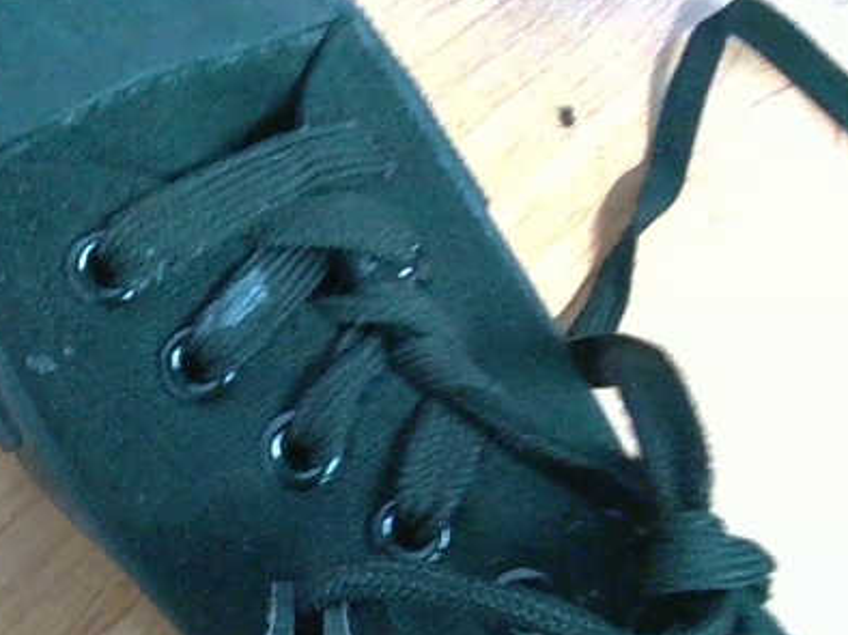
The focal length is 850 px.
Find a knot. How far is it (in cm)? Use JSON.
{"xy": [696, 558], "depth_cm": 8.9}
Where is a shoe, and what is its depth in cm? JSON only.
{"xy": [214, 278], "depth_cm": 10.6}
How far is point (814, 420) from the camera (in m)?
0.20
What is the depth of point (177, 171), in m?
0.11
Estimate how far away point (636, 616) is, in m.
0.10
